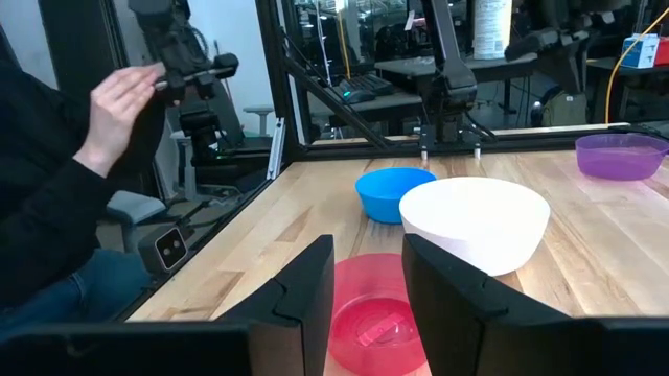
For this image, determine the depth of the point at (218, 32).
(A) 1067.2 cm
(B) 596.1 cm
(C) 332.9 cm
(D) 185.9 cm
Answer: (C) 332.9 cm
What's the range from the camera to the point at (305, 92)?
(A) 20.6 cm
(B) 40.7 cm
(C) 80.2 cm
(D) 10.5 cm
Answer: (C) 80.2 cm
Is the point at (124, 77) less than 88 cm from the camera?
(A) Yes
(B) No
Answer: (A) Yes
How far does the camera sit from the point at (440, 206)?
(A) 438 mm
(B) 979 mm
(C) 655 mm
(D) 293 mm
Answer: (A) 438 mm
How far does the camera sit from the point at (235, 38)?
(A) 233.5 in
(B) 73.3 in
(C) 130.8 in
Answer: (C) 130.8 in
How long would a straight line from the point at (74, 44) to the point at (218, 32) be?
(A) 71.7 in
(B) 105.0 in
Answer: (A) 71.7 in
